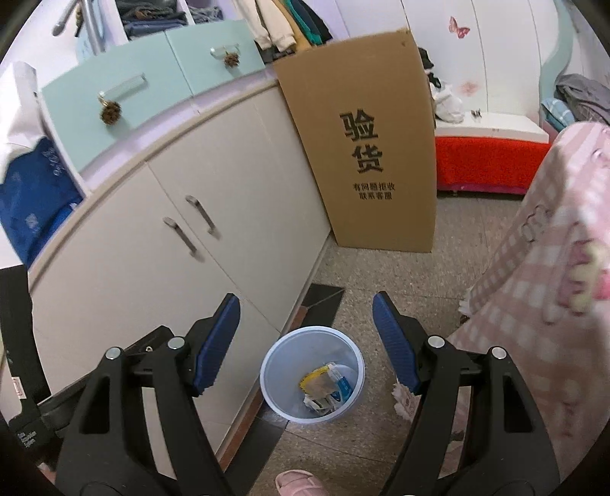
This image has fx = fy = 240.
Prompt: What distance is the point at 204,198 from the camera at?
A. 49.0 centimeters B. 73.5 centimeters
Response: A.

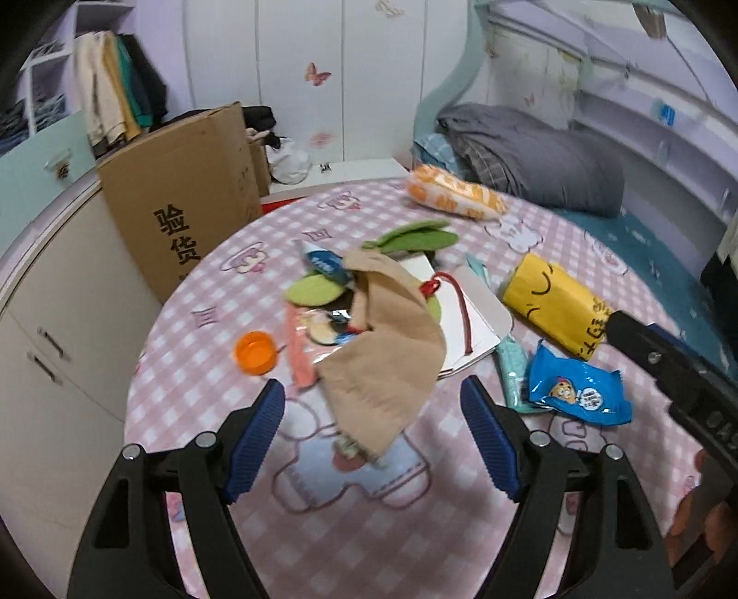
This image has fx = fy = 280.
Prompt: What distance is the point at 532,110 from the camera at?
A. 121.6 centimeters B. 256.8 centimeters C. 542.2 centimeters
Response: A.

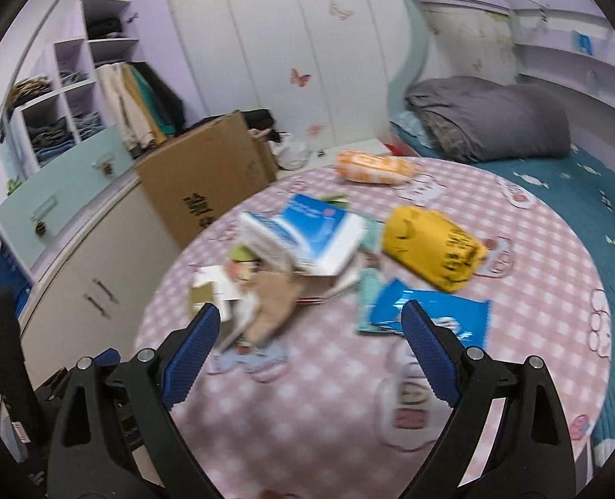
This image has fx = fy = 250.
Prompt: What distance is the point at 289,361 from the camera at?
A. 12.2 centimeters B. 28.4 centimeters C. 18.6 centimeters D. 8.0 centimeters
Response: C.

